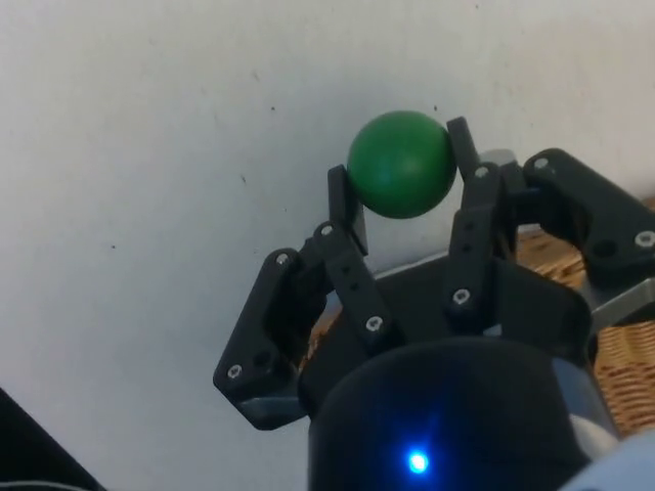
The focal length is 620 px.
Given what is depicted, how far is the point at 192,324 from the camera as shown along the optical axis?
47.8 cm

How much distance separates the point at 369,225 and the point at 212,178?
10.6 cm

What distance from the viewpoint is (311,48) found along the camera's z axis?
13.22 inches

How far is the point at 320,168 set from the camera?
15.06 inches

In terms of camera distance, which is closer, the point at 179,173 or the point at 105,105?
the point at 105,105

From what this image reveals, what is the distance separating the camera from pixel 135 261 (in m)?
0.442

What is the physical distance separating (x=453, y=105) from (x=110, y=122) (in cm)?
20.2

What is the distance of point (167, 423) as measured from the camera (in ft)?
1.838

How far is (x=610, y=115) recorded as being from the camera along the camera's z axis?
0.348 metres

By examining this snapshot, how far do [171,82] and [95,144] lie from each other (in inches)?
2.69

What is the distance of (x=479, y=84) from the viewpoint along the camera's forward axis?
1.121 ft

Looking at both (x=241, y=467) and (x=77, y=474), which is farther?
(x=77, y=474)

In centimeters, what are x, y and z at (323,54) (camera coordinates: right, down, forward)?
(-0.3, -10.9, 33.8)

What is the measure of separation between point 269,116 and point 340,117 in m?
0.041

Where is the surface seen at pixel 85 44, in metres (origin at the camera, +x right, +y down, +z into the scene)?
(-0.134, -0.117, 0.345)

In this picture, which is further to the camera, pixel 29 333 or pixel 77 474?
pixel 77 474

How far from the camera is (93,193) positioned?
0.407 metres

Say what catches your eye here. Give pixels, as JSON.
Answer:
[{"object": "ball", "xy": [401, 165]}]
